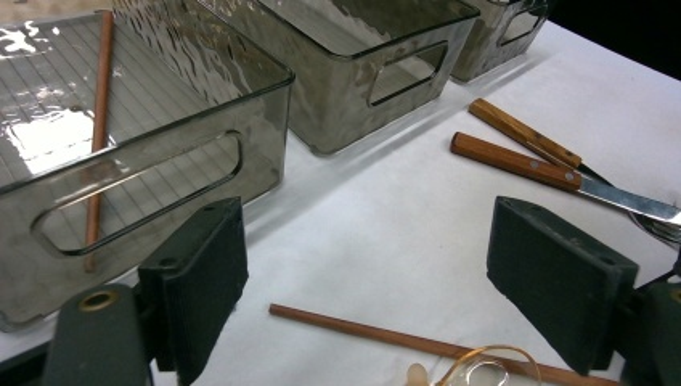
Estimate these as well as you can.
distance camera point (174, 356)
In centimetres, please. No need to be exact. 7
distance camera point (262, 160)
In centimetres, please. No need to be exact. 19
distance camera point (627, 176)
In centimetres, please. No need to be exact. 29
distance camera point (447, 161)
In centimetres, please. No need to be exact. 26
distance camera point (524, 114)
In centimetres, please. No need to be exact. 33
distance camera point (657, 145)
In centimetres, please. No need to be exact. 33
